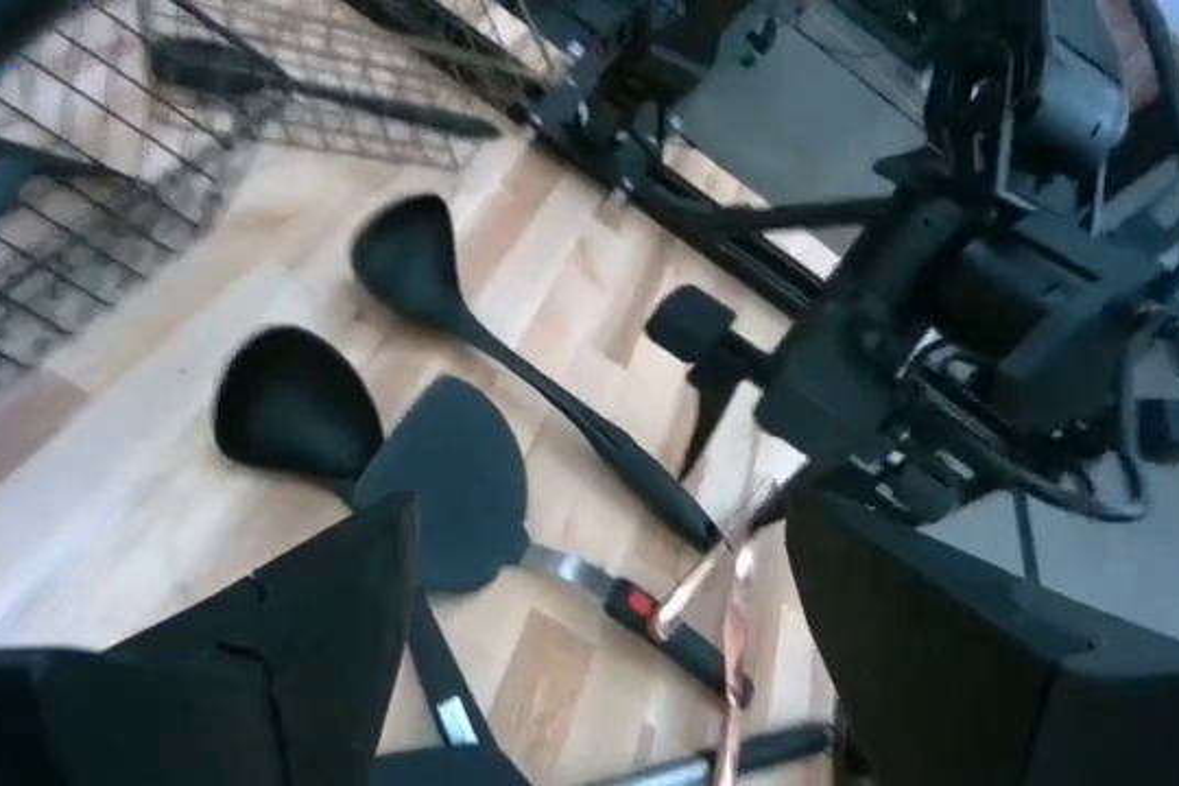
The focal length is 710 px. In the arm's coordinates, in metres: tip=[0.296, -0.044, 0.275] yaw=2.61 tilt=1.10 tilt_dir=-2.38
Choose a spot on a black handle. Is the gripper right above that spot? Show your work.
Black handle: at (647, 479)
Where the gripper would land: below the image
Error right in the image ≈ 0.201 m
Error up in the image ≈ 0.216 m
Image right, in the arm's axes = (cos(yaw), sin(yaw)) = (cos(2.61), sin(2.61)) = (-0.862, 0.507)
Image up, in the arm's axes = (-sin(yaw), cos(yaw)) = (-0.507, -0.862)
Move = error right × image right + error up × image up = 0.201 × (-0.862, 0.507) + 0.216 × (-0.507, -0.862) = (-0.283, -0.084) m
Goal = tip + move = (0.296, -0.044) + (-0.283, -0.084) = (0.013, -0.128) m
Distance to move = √((-0.283)² + (-0.084)²) = 0.295 m
Lined up (within 0.02 m)? 0.295 ≥ 0.02, so no
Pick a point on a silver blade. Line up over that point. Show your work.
Silver blade: at (546, 560)
Where the gripper would land: below the image
Error right in the image ≈ 0.130 m
Error up in the image ≈ 0.145 m
Image right, in the arm's axes = (cos(yaw), sin(yaw)) = (cos(2.61), sin(2.61)) = (-0.862, 0.507)
Image up, in the arm's axes = (-sin(yaw), cos(yaw)) = (-0.507, -0.862)
Move = error right × image right + error up × image up = 0.130 × (-0.862, 0.507) + 0.145 × (-0.507, -0.862) = (-0.186, -0.059) m
Goal = tip + move = (0.296, -0.044) + (-0.186, -0.059) = (0.110, -0.103) m
Distance to move = √((-0.186)² + (-0.059)²) = 0.195 m
Lined up already (within 0.02 m)? 0.195 ≥ 0.02, so no
